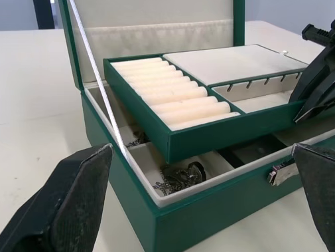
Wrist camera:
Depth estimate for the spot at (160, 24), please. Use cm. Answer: 30.0 cm
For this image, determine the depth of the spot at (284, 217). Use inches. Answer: 8.3 in
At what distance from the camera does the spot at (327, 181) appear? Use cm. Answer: 7.6 cm
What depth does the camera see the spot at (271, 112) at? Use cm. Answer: 19.4 cm
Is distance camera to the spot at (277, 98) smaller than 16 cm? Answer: no
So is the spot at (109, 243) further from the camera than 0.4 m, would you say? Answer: no
